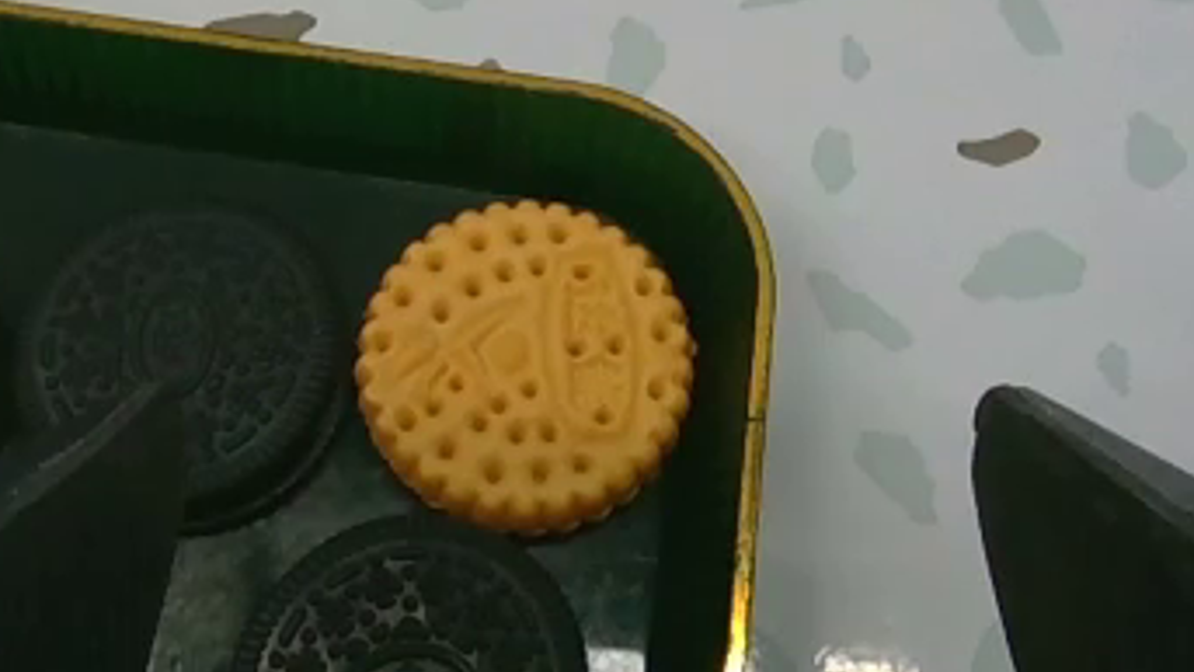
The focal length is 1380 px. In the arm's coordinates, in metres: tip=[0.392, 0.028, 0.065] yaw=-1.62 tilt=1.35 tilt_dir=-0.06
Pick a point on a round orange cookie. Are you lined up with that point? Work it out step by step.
Round orange cookie: at (527, 363)
Where the gripper would land if lowered straight down: (567, 519)
Offset right in the image ≈ -0.006 m
Offset up in the image ≈ 0.022 m
Image right, in the arm's axes = (cos(yaw), sin(yaw)) = (cos(-1.62), sin(-1.62)) = (-0.049, -0.999)
Image up, in the arm's axes = (-sin(yaw), cos(yaw)) = (0.999, -0.049)
Move = offset right × image right + offset up × image up = -0.006 × (-0.049, -0.999) + 0.022 × (0.999, -0.049) = (0.022, 0.005) m
Goal = tip + move = (0.392, 0.028) + (0.022, 0.005) = (0.414, 0.033) m
Length of the move = √(0.022² + 0.005²) = 0.023 m
Lined up (within 0.02 m)? 0.023 ≥ 0.02, so no
